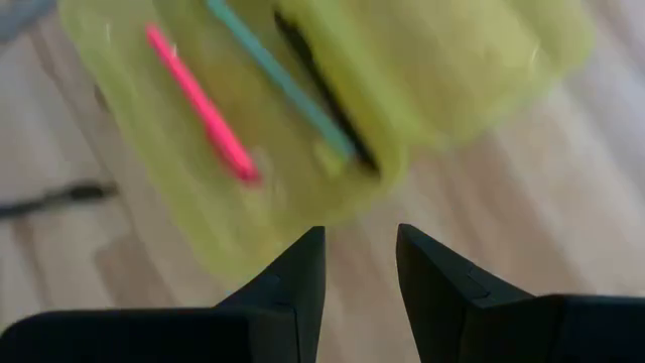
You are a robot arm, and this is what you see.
How far apart are the jaw tips and the pink marker (inches)?
7.0
How far apart are the jaw tips and the teal pen (inches)?
6.2
How far apart are the jaw tips and the hinged lid (inches)?
6.6
